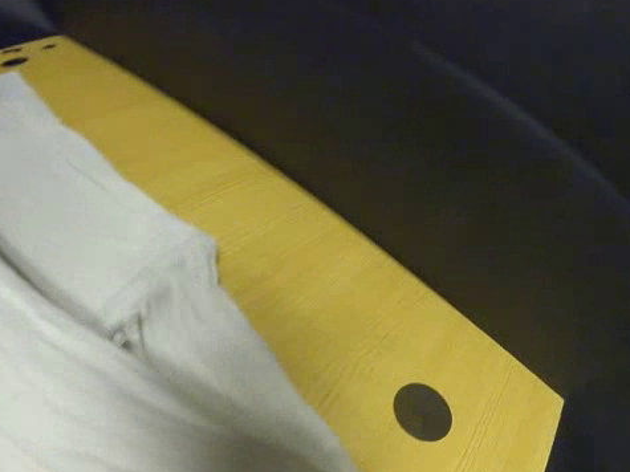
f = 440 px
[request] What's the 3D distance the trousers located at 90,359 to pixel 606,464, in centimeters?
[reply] Approx. 44.1 centimeters
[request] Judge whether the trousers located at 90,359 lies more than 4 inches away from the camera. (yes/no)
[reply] Yes
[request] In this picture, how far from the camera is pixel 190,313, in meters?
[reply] Approx. 0.278 meters
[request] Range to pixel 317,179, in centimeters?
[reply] Approx. 36.4 centimeters
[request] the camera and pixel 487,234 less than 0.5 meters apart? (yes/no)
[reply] Yes
